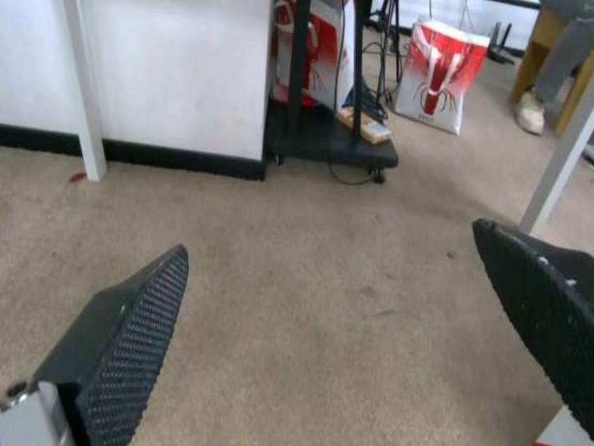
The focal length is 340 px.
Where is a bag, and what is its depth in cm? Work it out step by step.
Pixel: (445, 58)
Opposite edges: (405, 65), (469, 85)
Apparent span = sqrt((469 - 405)**2 + (85 - 65)**2) = 67 px
Actual span ~ 25.9 cm
Depth = focal length * actual span / apparent span = 340 * 25.9 / 67 = 131.4 cm
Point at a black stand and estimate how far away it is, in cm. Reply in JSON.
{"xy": [298, 133], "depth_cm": 105.9}
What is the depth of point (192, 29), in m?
0.813
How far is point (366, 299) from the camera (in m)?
0.741
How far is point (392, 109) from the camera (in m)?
1.562
